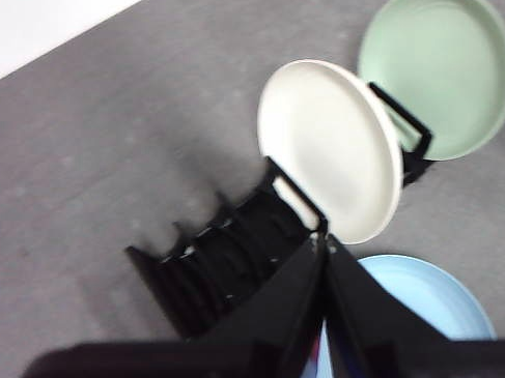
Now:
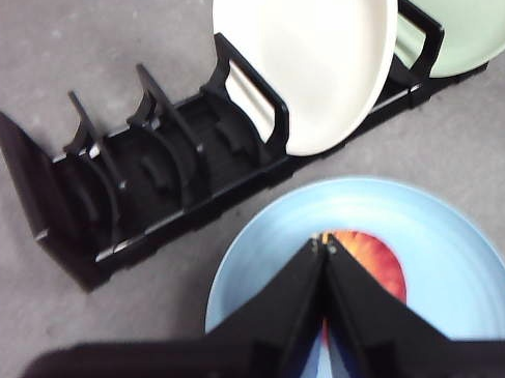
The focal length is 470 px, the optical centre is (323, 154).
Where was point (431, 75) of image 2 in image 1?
[427, 157]
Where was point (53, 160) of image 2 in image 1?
[161, 262]
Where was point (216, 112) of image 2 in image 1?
[269, 206]
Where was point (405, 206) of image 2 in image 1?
[414, 270]
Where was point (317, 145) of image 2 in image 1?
[349, 238]
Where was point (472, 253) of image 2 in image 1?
[462, 303]
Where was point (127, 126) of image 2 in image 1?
[208, 227]
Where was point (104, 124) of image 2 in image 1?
[186, 220]
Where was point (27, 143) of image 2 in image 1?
[150, 261]
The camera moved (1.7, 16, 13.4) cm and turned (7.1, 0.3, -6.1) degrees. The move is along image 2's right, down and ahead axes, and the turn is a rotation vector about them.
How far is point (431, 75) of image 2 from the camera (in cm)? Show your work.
Same point in image 1: (427, 157)
Lens distortion: small
With the camera's turn undone = (427, 157) rotated by (-7.1, -0.3, 6.1) degrees = (421, 227)
Shift in y = 227 − 75 = 152 px
Pixels from centre = 227 − 154 = 73 px
Depth = (focal length × move down − pixels from centre × move ahead) / shift = (470 × 16 − 73 × 13.4) / 152 = (7520 − 978.2) / 152 = 6541.8 / 152 = 43.0 cm
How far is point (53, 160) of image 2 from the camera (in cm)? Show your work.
Same point in image 1: (161, 262)
Lens distortion: small
With the camera's turn undone = (161, 262) rotated by (-7.1, -0.3, 6.1) degrees = (138, 307)
Shift in y = 307 − 160 = 147 px
Pixels from centre = 307 − 154 = 153 px
Depth = (focal length × move down − pixels from centre × move ahead) / shift = (470 × 16 − 153 × 13.4) / 147 = (7520 − 2050.2) / 147 = 5469.8 / 147 = 37.2 cm
